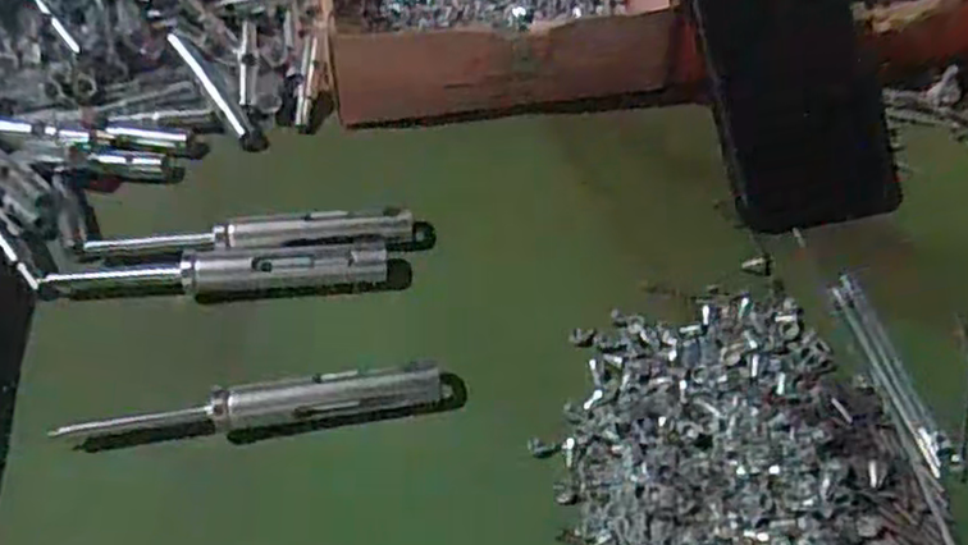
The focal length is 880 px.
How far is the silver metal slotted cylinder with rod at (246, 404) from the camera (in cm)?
33.9
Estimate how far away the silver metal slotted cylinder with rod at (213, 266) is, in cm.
38.1
